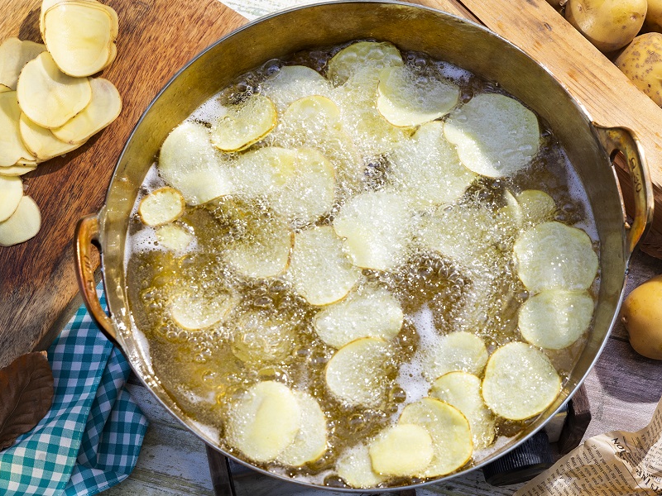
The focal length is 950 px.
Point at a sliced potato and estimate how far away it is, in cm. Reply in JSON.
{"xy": [494, 134], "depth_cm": 66.5}
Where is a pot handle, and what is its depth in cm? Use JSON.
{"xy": [90, 272], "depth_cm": 60.6}
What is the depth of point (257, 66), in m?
0.69
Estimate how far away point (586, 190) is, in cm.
66.9
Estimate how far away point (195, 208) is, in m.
0.66
